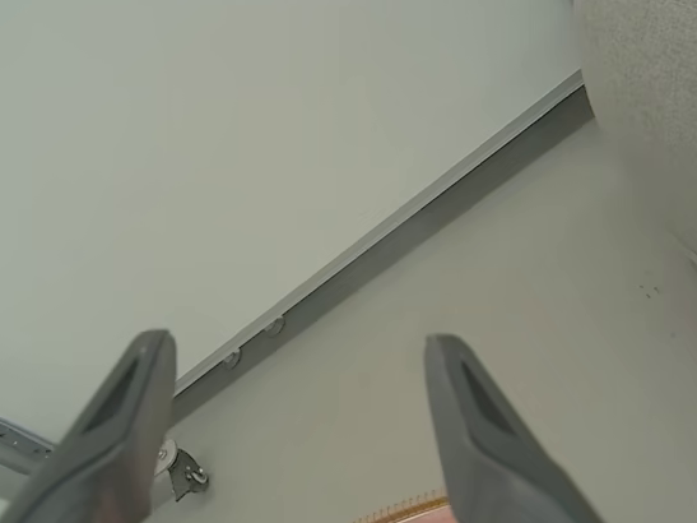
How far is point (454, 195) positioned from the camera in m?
0.880

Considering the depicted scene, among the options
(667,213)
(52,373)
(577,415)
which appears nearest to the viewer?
(667,213)

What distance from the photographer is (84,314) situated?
80.6cm

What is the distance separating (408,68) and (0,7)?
41.9 cm

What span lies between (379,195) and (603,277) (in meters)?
0.271

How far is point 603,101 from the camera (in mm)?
442

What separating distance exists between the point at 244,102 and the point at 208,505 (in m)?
0.530

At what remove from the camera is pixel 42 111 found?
25.44 inches

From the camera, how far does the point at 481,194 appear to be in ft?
2.781

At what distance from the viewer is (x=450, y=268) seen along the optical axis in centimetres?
79.9

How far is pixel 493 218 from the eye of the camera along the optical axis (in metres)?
0.805

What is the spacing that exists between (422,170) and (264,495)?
448 millimetres

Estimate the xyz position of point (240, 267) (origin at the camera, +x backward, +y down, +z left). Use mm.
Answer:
(-811, 8, 141)

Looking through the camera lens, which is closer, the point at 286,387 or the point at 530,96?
the point at 530,96

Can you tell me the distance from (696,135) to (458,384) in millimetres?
285

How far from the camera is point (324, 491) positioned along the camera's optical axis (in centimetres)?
70.9

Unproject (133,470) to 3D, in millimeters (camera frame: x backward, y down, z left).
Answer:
(-84, 30, 30)

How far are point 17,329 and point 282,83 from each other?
1.590 ft

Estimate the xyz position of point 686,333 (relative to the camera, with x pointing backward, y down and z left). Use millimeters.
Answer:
(-567, 63, -288)

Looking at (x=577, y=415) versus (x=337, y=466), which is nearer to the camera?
(x=577, y=415)

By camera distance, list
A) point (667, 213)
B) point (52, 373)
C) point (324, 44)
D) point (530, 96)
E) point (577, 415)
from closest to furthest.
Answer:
point (667, 213), point (577, 415), point (324, 44), point (530, 96), point (52, 373)

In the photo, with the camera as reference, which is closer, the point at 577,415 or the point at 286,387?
the point at 577,415

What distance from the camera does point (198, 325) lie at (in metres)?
0.855
